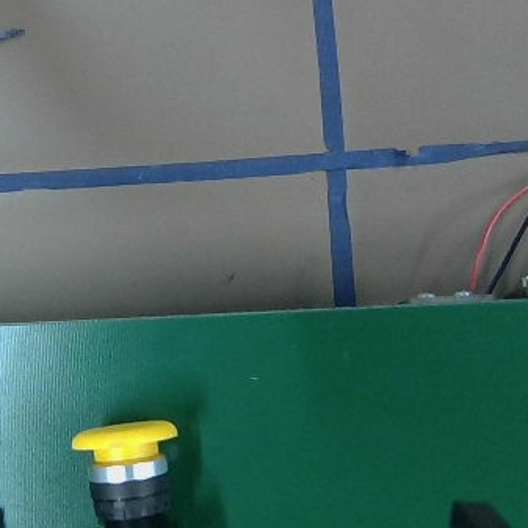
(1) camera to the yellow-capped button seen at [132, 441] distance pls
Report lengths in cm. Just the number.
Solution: 26.7
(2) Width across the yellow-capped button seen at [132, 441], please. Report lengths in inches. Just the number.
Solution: 0.6
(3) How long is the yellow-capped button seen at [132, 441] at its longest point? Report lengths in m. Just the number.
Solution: 0.037
